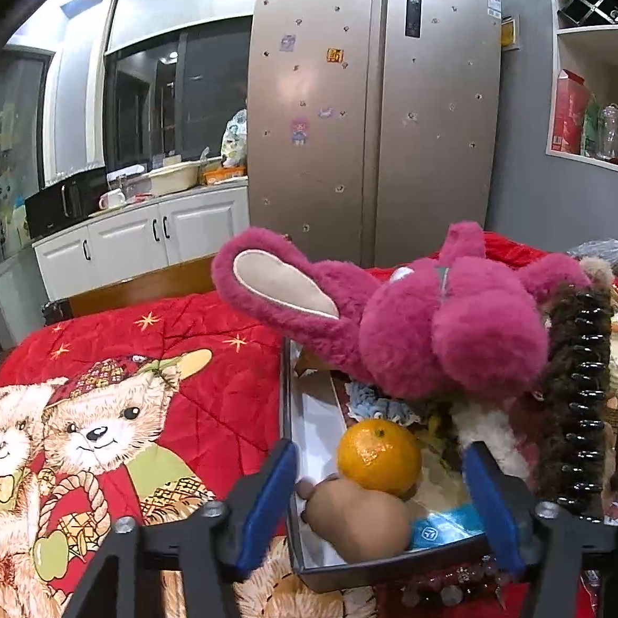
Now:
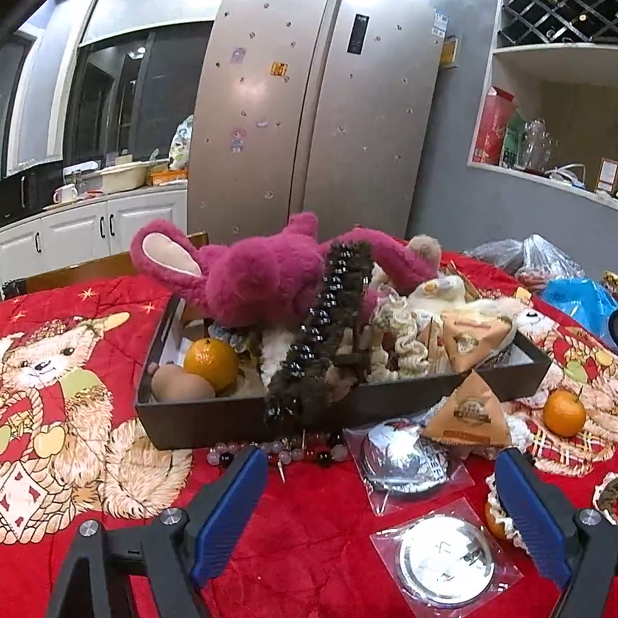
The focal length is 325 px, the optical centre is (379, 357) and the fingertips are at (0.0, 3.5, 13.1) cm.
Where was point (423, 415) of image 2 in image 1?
out of view
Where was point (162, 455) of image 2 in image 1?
[327, 600]
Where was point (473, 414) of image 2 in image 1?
out of view
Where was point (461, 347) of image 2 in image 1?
out of view
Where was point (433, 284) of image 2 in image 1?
out of view
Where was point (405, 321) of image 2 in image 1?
out of view
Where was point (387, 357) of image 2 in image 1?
[615, 438]
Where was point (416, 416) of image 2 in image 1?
out of view
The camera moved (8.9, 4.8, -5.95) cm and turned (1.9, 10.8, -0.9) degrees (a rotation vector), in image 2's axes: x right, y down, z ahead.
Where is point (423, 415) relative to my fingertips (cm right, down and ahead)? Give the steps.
In image 1: out of view, so can't triangulate
Depth ~ 22.0 cm
Right of the camera = (x - centre x) * depth / focal length = (423 - 379) * 22.0 / 325 = 3.0 cm
Down from the camera = (y - centre y) * depth / focal length = (415 - 357) * 22.0 / 325 = 3.9 cm
From the fingertips = (right, down, depth) - fingertips = (3.0, 3.9, 22.0) - (0.0, 3.5, 13.1) = (3.0, 0.4, 8.9) cm
Is that point where the fingertips would close? no
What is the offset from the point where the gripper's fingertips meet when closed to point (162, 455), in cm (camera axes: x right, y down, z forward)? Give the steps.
In image 1: (327, 600)
Lens distortion: too large to triangulate
Depth ~ 16.0 cm
Right of the camera ~ -13.3 cm
Down from the camera ~ 6.0 cm
From the fingertips = (right, down, depth) - fingertips = (-13.3, 6.0, 16.0) - (0.0, 3.5, 13.1) = (-13.3, 2.5, 2.9) cm
Is that point where the fingertips would close? no
